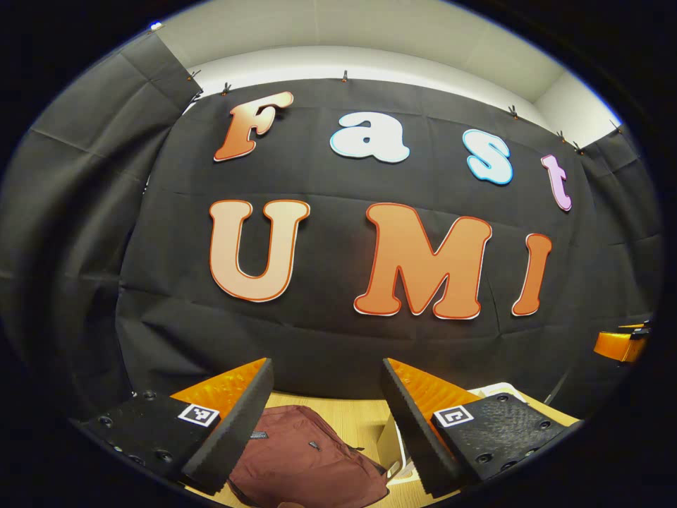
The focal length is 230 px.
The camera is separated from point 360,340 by 58.1 centimeters.
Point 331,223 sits 62.7 centimeters from the camera.
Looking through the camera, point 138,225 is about 59.4 centimeters away.
